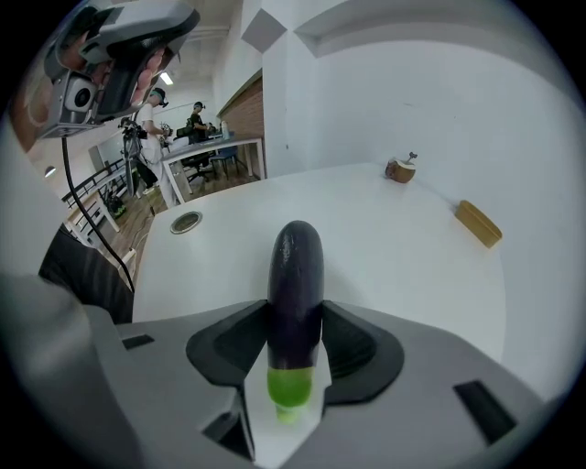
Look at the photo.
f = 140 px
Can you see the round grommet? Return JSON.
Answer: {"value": true}
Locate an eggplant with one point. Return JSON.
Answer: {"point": [296, 274]}
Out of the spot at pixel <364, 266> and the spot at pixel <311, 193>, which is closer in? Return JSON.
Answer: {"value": "spot at pixel <364, 266>"}
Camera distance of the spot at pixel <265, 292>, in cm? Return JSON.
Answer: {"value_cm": 14.4}
